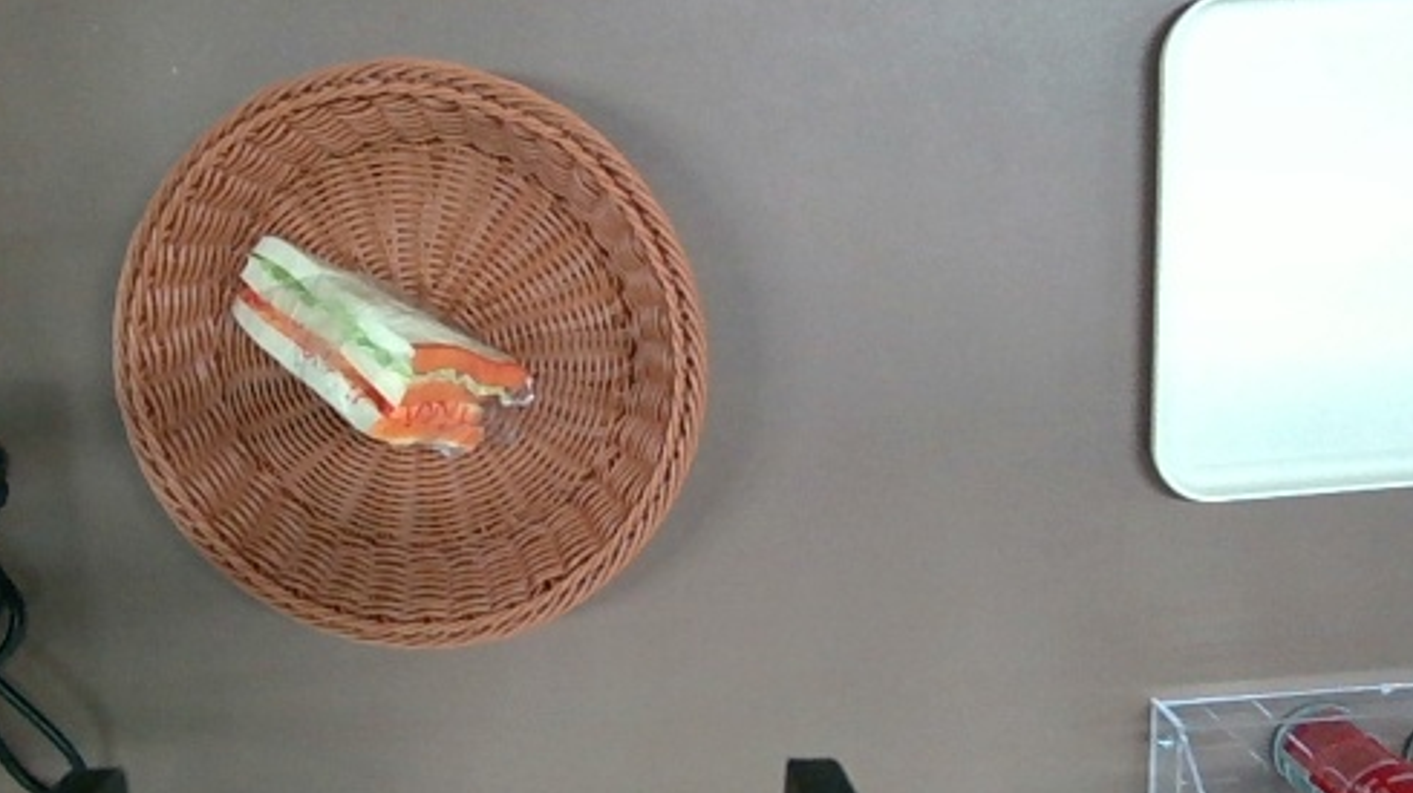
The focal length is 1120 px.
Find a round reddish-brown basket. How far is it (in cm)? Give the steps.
Pixel: (552, 269)
Edge pixels: (113, 354), (707, 354)
Size in pixels = 707 - 113 = 594 px
Physical size: about 29.5 cm
Depth = focal length * physical size / size in pixels = 1120 * 29.5 / 594 = 55.6 cm
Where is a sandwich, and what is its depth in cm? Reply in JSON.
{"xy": [379, 344], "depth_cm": 50.9}
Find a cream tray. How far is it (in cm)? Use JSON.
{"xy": [1356, 243], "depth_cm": 58.2}
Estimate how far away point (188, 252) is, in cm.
56.0
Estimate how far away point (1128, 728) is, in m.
0.645
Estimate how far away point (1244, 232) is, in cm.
58.2
